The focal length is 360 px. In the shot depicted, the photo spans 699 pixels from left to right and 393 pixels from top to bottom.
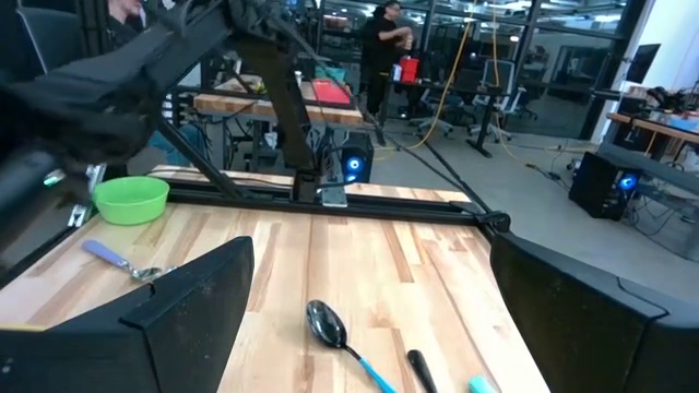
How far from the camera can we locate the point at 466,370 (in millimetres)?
408

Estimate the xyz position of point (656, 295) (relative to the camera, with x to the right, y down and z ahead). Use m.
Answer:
(0.061, 0.020, 0.070)

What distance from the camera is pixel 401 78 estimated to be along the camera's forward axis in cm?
390.7

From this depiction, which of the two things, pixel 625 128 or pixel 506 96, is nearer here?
pixel 625 128

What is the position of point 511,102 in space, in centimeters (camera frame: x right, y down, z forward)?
(222.8, -126.0, 481.3)

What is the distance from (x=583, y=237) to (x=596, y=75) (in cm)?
316.3

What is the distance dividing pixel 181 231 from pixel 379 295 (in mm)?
346

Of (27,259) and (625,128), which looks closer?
(27,259)

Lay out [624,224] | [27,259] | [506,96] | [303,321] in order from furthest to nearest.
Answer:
1. [506,96]
2. [624,224]
3. [27,259]
4. [303,321]

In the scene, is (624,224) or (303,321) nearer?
(303,321)

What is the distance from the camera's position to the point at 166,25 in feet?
1.03

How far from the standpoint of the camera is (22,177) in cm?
20.8

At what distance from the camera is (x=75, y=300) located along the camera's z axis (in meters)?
0.43

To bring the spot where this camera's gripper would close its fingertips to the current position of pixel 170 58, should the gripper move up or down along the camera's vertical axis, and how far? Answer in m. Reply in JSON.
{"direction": "up", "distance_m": 0.136}

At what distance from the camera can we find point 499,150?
4.75 meters

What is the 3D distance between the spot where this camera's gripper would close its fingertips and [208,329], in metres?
0.05

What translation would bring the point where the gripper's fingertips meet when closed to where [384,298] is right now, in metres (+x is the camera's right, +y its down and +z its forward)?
(0.043, 0.129, 0.399)

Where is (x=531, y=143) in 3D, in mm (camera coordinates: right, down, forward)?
(2552, -712, 4922)

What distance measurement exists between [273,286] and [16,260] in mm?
349

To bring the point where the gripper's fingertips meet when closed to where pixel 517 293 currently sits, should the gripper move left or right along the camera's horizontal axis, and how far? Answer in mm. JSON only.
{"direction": "right", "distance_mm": 40}

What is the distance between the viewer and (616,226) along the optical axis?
9.641ft

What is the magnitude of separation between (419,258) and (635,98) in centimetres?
372.3

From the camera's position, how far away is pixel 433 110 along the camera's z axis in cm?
477.8

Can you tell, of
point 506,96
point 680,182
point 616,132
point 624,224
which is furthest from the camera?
point 506,96

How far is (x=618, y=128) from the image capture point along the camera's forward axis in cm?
327.8

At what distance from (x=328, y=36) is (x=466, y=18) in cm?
172.9

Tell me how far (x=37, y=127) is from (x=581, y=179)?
3817 mm
